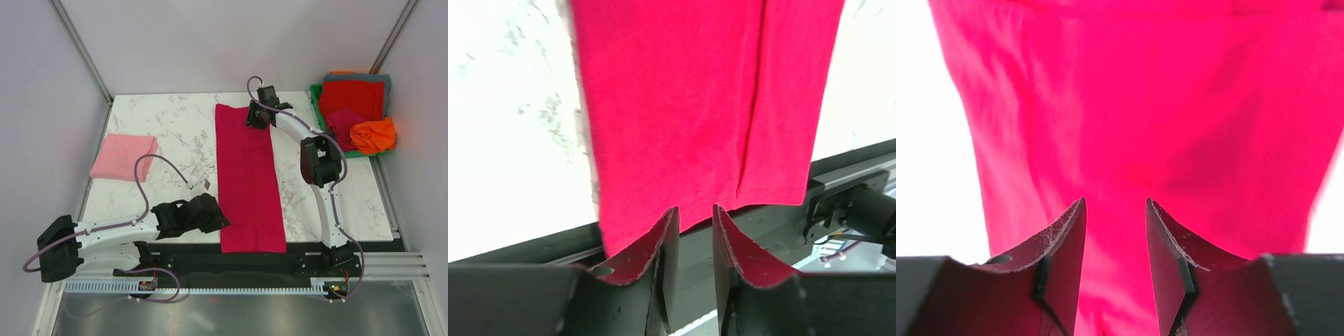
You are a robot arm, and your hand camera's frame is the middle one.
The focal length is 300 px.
the shirt at (x=701, y=93) L-R distance from jaws - 0.4 cm to the right
